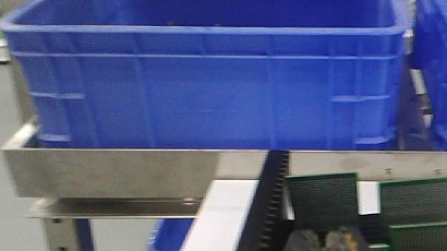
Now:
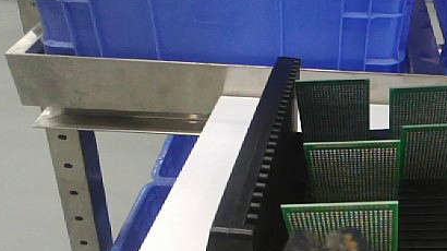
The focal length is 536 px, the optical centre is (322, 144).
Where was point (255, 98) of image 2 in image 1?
[248, 181]
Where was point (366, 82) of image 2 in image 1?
[355, 174]
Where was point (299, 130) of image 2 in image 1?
[291, 218]
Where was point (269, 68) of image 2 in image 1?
[262, 152]
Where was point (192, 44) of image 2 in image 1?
[186, 131]
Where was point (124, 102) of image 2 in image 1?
[120, 189]
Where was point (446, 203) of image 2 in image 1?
out of view
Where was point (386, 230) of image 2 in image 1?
out of view
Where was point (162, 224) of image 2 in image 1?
out of view
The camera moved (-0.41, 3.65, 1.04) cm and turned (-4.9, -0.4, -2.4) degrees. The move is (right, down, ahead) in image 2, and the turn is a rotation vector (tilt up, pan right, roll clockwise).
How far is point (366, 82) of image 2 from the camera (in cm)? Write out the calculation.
Same point in image 1: (355, 174)
Lens distortion: small
Without the rotation = (355, 174) rotated by (4.9, 0.4, 2.4) degrees = (358, 130)
Shift in y = 130 - 82 = 48 px
Pixels from centre = 130 - 144 = -14 px
Depth = (focal length * move down - pixels from centre * move ahead) / shift = (536 * 3.65 - (-14) * 1.04) / 48 = (1956.4 - (-14.56)) / 48 = 1970.96 / 48 = 41.1 cm
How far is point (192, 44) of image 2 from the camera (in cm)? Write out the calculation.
Same point in image 1: (186, 131)
Lens distortion: small
Without the rotation = (186, 131) rotated by (4.9, 0.4, 2.4) degrees = (191, 79)
Shift in y = 79 - 44 = 35 px
Pixels from centre = 79 - 144 = -65 px
Depth = (focal length * move down - pixels from centre * move ahead) / shift = (536 * 3.65 - (-65) * 1.04) / 35 = (1956.4 - (-67.6)) / 35 = 2024 / 35 = 57.8 cm
